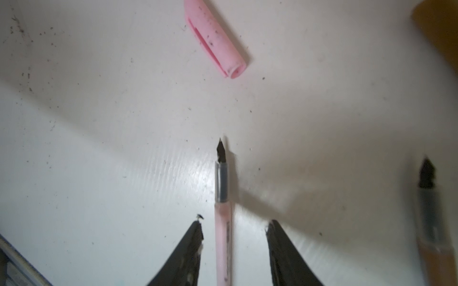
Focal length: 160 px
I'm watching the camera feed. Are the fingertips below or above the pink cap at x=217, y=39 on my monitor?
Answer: below
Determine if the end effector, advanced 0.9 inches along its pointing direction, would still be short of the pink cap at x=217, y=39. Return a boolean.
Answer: true
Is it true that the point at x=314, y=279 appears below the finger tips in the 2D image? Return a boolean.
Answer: true
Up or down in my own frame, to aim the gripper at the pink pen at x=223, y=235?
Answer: down
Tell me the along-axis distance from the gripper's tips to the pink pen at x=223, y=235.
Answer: 0.7 inches
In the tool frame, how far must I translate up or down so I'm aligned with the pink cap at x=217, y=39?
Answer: up by 3.7 inches
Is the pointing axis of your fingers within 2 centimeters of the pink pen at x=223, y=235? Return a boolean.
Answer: false
